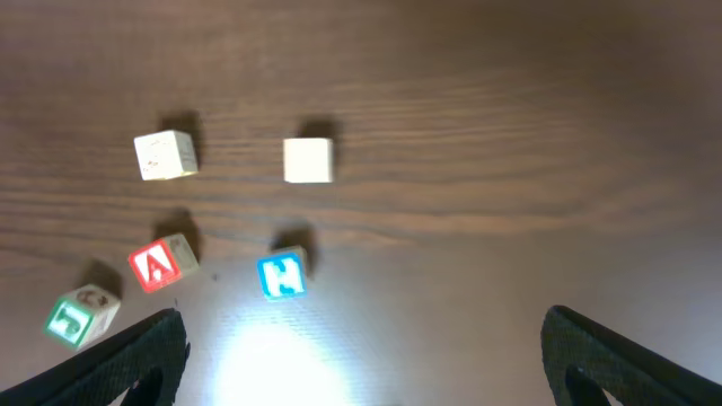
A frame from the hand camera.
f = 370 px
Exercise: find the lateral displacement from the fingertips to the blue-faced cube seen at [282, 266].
0.054 m left
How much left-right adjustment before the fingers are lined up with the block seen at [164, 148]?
0.137 m left
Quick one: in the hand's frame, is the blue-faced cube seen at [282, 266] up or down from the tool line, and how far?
0.080 m down
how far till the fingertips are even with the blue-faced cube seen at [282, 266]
0.146 m
